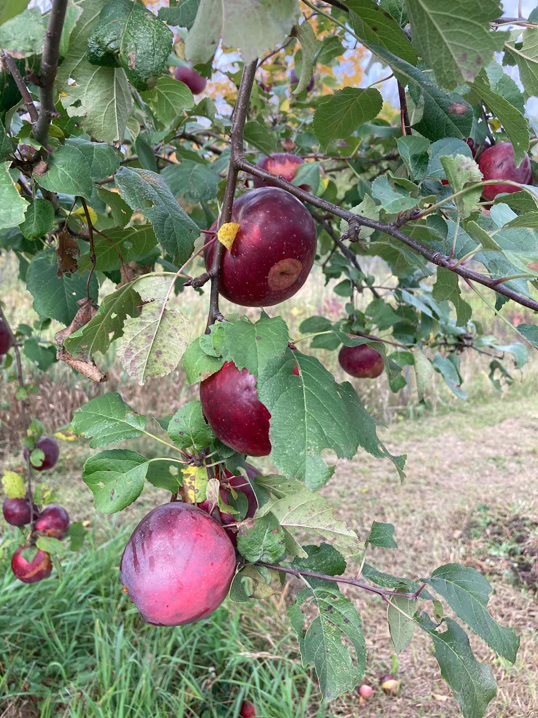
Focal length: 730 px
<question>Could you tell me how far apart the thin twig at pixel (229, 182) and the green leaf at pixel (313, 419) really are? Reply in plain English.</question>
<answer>Roughly 17.9 cm in a straight line.</answer>
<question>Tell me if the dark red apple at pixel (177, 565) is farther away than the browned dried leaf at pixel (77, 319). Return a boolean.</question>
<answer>False</answer>
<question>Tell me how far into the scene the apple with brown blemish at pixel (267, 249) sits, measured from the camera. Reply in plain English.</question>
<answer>Around 49.5 cm.</answer>
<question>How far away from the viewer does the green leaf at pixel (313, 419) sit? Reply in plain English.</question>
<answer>The camera is 42.6 cm from the green leaf at pixel (313, 419).</answer>
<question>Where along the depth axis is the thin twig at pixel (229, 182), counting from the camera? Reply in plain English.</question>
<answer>The thin twig at pixel (229, 182) sits about 49.8 cm away.</answer>
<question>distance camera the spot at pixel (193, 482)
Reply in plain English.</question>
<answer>Roughly 47.1 cm.</answer>
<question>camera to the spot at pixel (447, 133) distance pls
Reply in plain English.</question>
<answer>48.8 cm.</answer>
